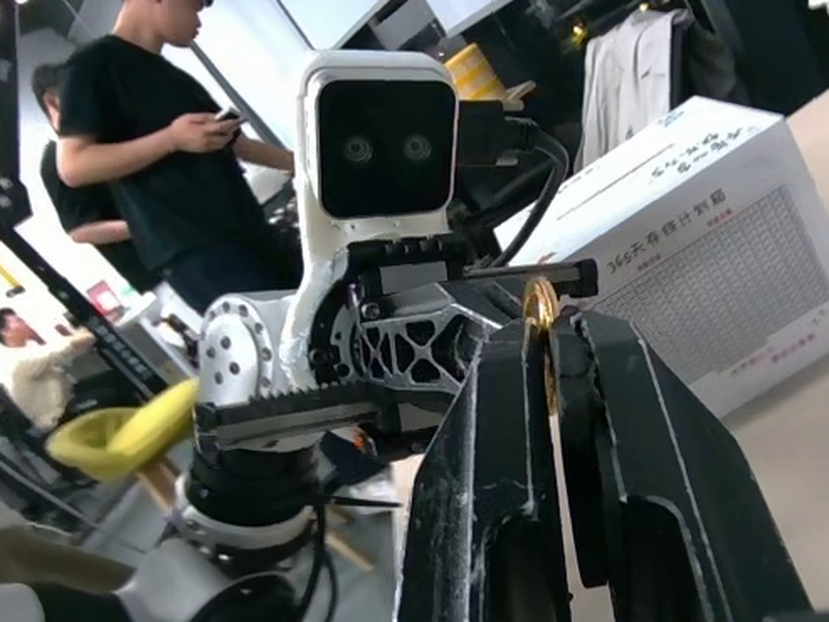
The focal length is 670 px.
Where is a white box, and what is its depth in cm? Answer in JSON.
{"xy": [695, 249], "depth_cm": 37.2}
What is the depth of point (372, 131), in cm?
18.7
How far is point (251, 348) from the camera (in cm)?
29.2
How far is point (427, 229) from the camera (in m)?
0.20
